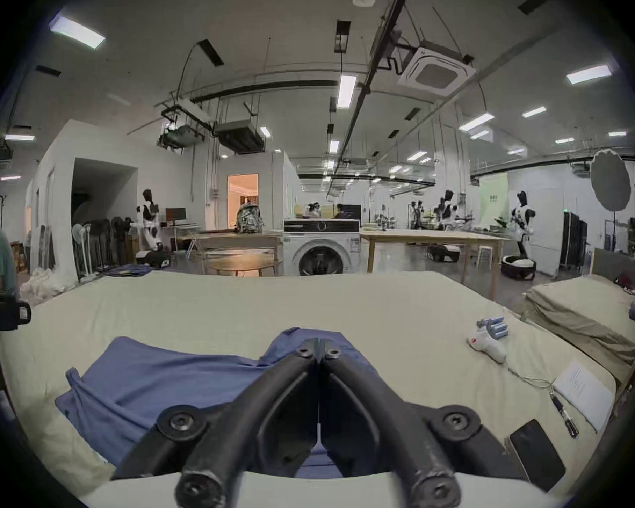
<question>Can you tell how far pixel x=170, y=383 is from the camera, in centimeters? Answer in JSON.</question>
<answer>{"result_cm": 26.5}</answer>
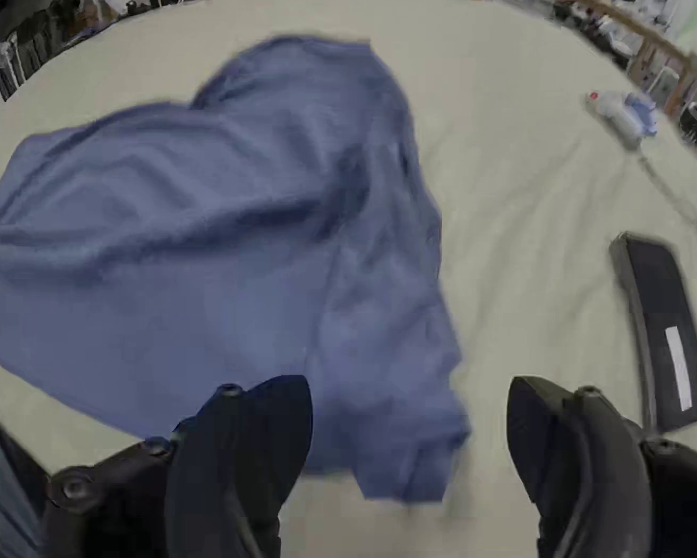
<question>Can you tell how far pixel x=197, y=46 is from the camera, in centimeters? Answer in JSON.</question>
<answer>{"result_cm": 38.1}</answer>
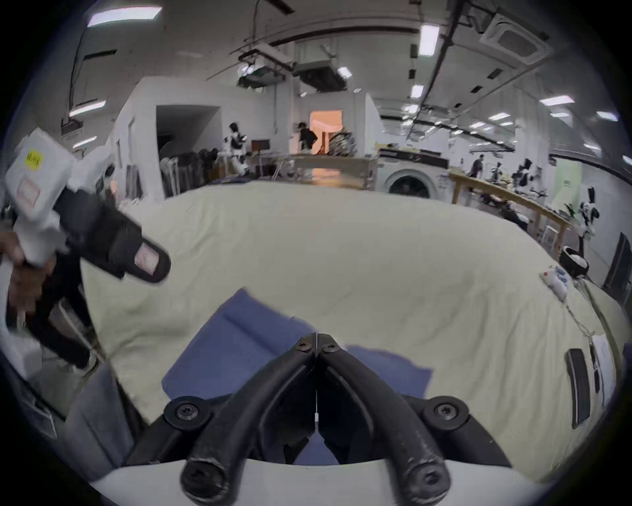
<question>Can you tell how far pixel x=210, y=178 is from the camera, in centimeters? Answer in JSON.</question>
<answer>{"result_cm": 415.9}</answer>
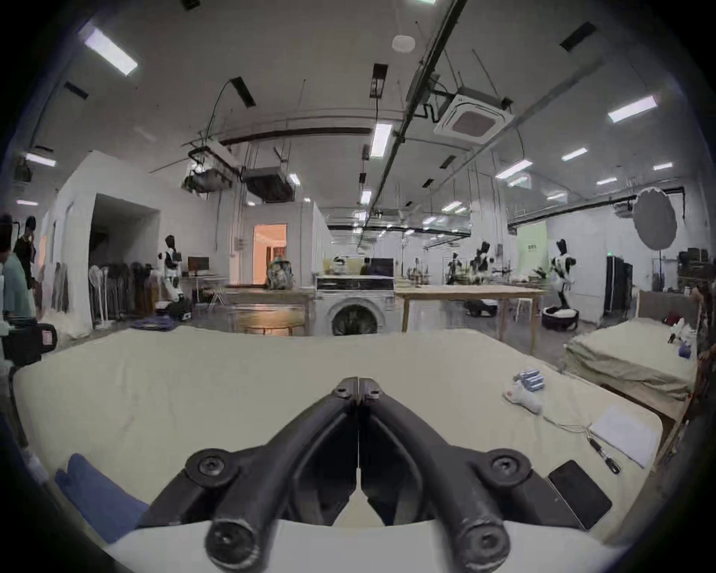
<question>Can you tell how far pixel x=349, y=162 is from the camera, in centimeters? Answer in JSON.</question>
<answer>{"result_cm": 745.1}</answer>
